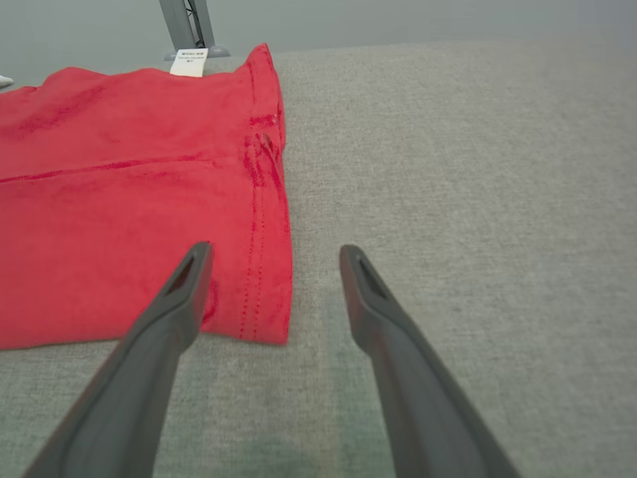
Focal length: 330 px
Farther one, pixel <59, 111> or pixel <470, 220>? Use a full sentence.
Depth comparison of pixel <59, 111> and pixel <470, 220>: the farther is pixel <59, 111>.
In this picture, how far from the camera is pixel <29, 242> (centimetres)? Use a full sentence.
The distance from the camera to pixel <29, 242> is 14.1 centimetres.
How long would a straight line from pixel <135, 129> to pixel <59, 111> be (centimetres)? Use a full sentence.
The straight-line distance between pixel <135, 129> and pixel <59, 111> is 6.5 centimetres.
